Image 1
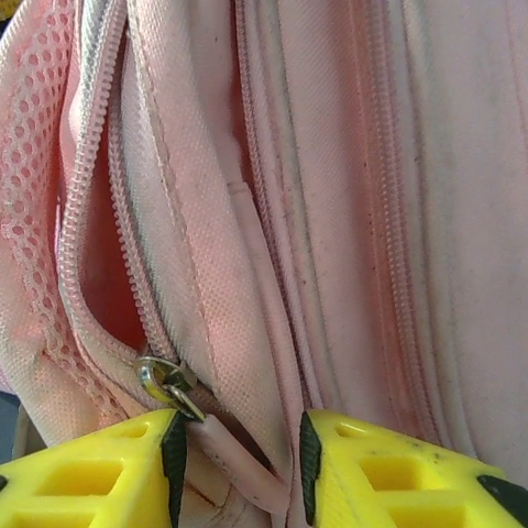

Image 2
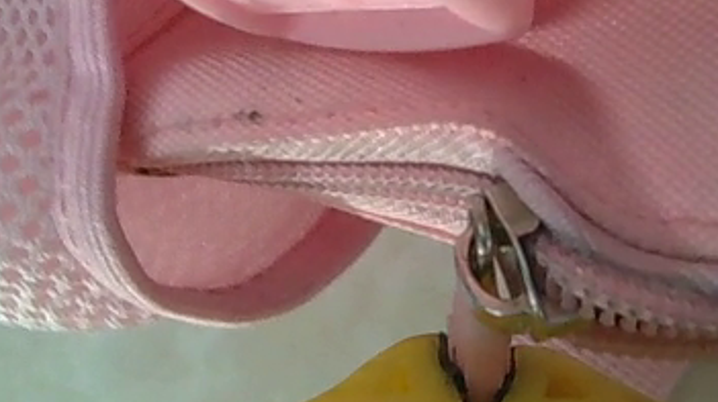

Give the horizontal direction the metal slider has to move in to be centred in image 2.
left

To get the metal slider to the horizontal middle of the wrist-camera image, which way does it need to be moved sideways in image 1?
right

